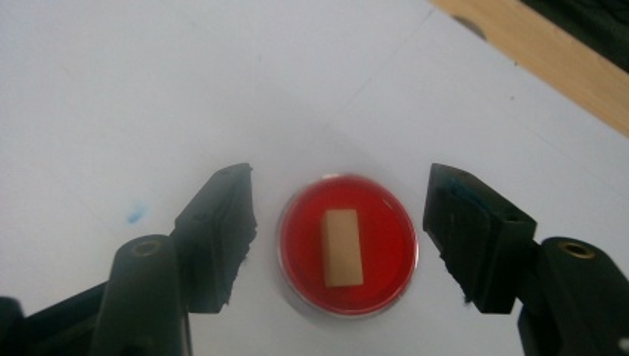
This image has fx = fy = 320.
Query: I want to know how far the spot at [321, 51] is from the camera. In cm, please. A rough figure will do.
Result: Its depth is about 24 cm.
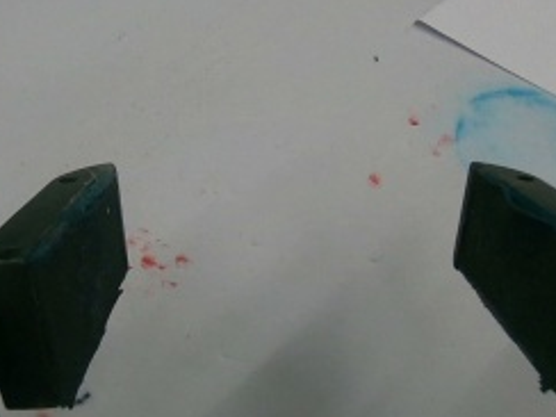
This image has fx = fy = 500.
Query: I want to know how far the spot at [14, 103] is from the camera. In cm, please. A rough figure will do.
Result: Its depth is about 20 cm.
